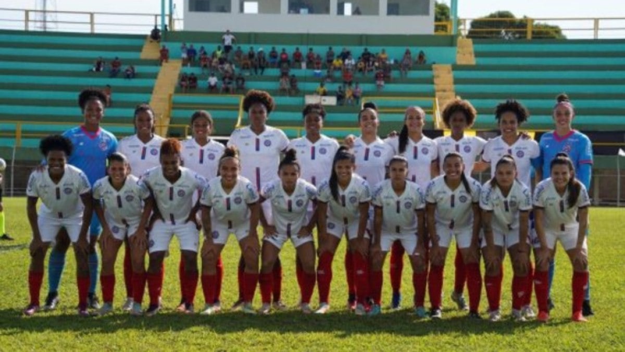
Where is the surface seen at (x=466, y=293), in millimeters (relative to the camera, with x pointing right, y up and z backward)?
(1561, -1185, -8367)

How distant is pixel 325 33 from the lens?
119 ft

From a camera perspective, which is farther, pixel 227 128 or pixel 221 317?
pixel 227 128

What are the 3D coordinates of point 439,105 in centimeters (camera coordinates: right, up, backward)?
(487, 271, -3162)

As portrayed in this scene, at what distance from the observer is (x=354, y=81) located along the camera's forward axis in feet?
107

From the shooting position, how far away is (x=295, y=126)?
29.8 m

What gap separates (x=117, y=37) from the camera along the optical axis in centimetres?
3669

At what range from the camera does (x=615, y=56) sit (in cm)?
3438

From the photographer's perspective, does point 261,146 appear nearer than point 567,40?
Yes

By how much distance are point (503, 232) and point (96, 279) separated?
148 inches

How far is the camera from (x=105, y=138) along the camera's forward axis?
778 centimetres

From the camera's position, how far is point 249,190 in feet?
23.9

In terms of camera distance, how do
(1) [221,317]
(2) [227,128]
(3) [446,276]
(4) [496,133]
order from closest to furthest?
1. (1) [221,317]
2. (3) [446,276]
3. (4) [496,133]
4. (2) [227,128]

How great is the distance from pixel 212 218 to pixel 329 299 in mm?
1459

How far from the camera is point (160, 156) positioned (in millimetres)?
7250

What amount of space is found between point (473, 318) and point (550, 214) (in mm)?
1117

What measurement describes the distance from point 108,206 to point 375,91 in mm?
25561

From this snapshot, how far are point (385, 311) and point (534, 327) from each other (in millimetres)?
1386

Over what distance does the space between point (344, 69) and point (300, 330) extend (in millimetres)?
26717

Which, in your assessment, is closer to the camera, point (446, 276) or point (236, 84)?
point (446, 276)

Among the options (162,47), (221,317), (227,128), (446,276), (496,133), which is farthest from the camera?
(162,47)

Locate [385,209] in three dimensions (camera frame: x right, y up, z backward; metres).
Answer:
(0.65, -0.30, -7.35)

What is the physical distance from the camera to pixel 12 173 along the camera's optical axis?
26.1 m
